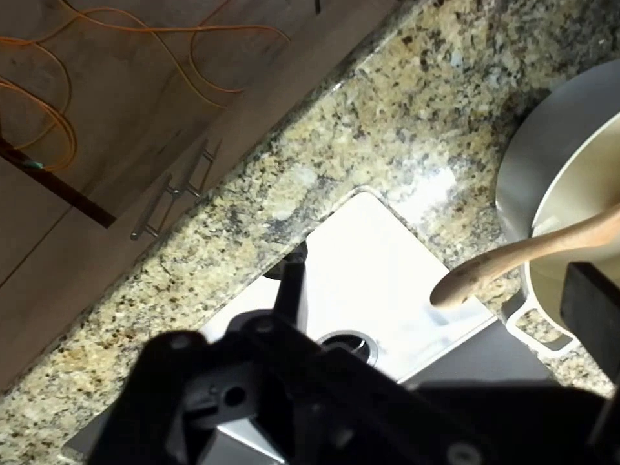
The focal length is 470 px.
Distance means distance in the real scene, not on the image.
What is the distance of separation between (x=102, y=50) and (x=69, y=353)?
0.877 meters

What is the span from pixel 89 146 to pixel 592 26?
4.024 feet

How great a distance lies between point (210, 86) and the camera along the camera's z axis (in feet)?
3.972

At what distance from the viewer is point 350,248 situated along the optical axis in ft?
2.136

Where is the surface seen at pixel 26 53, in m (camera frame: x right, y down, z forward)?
(-0.660, -0.419, 1.170)

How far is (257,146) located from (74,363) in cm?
32.5

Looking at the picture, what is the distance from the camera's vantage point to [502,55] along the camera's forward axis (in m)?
0.377

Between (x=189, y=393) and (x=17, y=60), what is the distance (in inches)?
52.79

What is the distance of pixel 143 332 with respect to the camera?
1.712ft

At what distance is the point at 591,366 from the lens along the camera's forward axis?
0.568 metres

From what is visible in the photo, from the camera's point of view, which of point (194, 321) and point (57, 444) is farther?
point (57, 444)

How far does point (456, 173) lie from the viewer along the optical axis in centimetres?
43.1

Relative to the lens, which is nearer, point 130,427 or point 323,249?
point 130,427

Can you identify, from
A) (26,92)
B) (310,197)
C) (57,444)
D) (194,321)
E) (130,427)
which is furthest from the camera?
(26,92)

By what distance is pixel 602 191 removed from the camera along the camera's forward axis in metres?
0.430

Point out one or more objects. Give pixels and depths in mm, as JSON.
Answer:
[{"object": "cooking stick", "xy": [556, 241], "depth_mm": 329}]

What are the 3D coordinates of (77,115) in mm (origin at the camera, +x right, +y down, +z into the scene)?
(-581, -295, 1249)

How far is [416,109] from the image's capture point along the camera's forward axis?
15.74 inches
